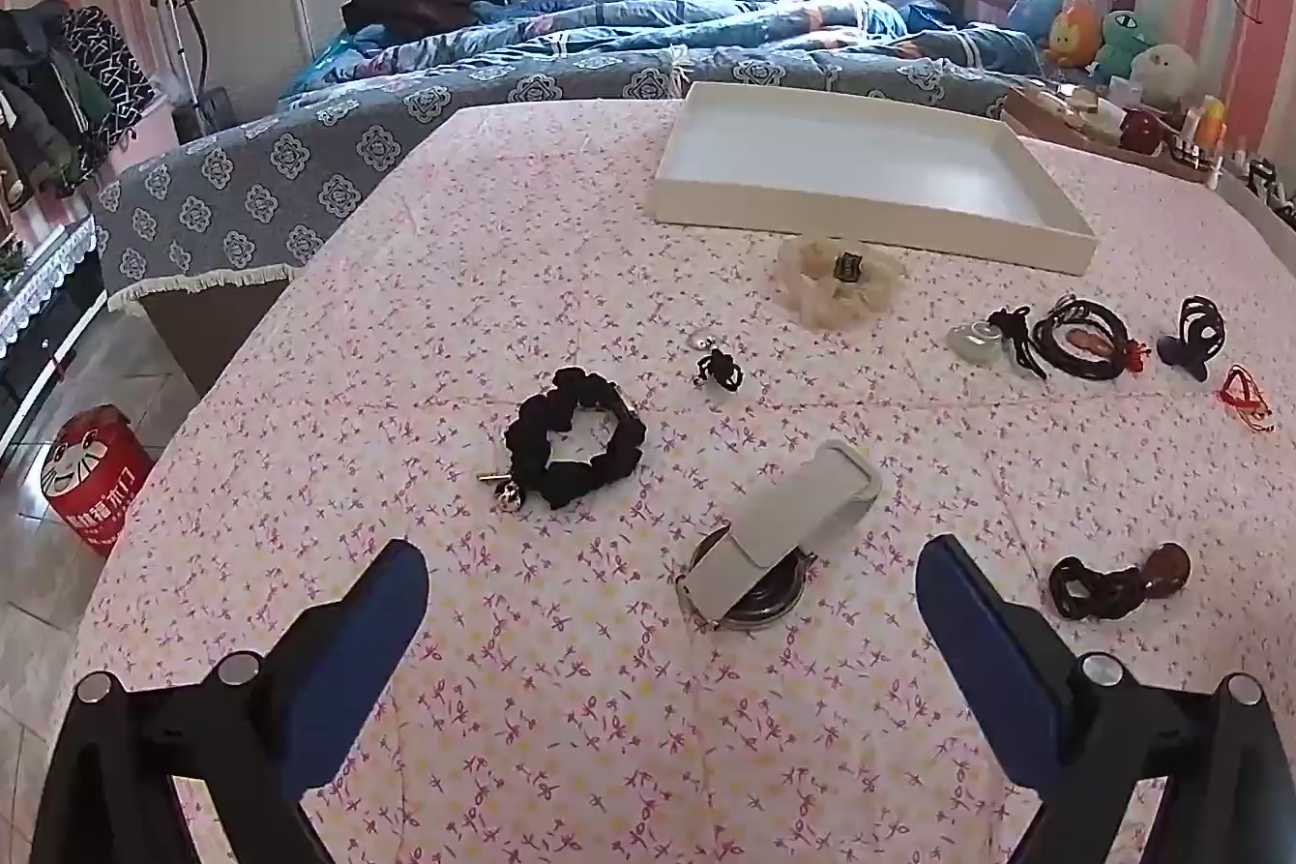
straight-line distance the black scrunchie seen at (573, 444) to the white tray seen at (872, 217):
25 centimeters
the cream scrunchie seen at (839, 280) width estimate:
7 centimeters
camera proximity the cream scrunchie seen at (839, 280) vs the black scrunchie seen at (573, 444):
the black scrunchie
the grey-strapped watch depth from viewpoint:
20 centimeters
